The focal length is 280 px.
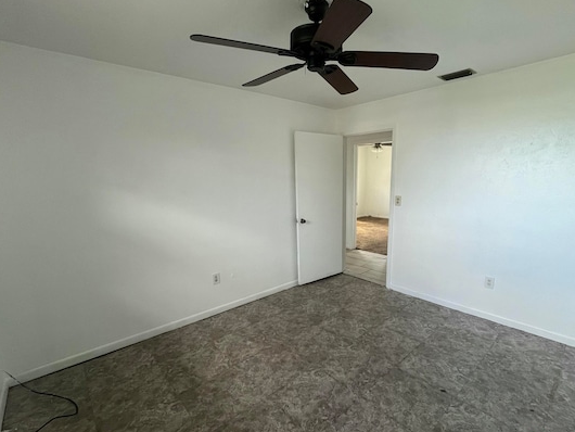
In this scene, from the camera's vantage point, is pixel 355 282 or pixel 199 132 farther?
pixel 355 282

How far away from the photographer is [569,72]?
214cm

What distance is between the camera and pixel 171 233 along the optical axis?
2786 millimetres

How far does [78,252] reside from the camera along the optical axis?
2.35 metres

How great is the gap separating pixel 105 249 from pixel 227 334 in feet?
4.30

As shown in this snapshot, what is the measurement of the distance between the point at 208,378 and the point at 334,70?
2.32 m

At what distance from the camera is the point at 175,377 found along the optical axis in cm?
214

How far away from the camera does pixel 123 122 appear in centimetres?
248

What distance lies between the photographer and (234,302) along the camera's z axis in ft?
10.7

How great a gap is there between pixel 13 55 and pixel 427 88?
138 inches

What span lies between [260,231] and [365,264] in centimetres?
215

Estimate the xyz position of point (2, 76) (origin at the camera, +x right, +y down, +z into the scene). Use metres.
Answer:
(-1.87, -0.91, 2.05)

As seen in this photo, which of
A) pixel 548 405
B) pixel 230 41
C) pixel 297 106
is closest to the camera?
pixel 230 41

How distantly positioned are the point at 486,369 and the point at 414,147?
2310 millimetres

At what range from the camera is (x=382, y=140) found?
15.1 ft

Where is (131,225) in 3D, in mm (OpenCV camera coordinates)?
(-1357, 92, 2565)

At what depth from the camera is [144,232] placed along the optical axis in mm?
2636

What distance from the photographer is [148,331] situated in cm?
268

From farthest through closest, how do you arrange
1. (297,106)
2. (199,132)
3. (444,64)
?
(297,106) → (199,132) → (444,64)

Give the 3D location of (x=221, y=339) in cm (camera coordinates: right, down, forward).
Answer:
(-61, 117, 263)

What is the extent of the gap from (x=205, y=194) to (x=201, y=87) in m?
1.04

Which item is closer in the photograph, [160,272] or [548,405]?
[548,405]

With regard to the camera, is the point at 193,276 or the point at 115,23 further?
the point at 193,276
